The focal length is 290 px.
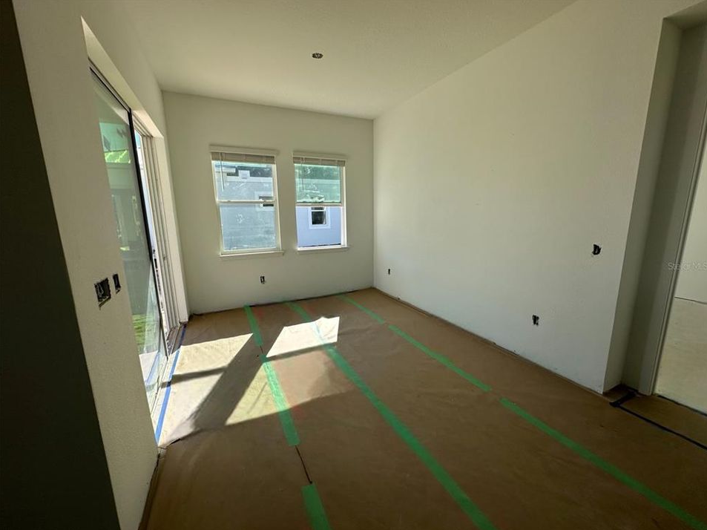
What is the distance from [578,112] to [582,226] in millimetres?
847

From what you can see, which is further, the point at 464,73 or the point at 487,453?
the point at 464,73

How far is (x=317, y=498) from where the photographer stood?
1.46m

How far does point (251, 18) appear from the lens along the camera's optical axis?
2165 mm

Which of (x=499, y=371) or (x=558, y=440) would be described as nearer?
(x=558, y=440)

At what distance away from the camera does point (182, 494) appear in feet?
4.90

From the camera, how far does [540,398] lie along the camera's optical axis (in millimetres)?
2194

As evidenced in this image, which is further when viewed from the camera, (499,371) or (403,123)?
(403,123)

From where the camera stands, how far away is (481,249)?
3.07 metres

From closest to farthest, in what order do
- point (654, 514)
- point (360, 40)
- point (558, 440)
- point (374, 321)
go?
point (654, 514) → point (558, 440) → point (360, 40) → point (374, 321)

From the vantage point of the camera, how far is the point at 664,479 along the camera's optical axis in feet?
5.05

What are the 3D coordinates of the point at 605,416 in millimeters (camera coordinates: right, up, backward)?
(1733, -1043, -1985)

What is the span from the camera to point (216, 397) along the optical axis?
7.47 ft

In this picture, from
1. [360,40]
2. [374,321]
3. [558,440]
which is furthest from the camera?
[374,321]

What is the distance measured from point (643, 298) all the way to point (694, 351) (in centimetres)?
133

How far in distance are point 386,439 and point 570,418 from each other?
4.22ft

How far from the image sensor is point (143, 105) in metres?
2.36

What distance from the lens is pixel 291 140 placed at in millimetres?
4175

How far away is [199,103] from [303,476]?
13.6 feet

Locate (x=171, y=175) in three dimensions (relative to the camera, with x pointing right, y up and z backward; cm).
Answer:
(-226, 111, -361)

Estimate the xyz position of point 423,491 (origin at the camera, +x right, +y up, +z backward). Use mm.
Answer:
(366, -1171, -1498)

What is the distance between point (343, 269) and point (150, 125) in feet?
10.2

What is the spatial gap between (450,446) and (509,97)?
9.44 ft
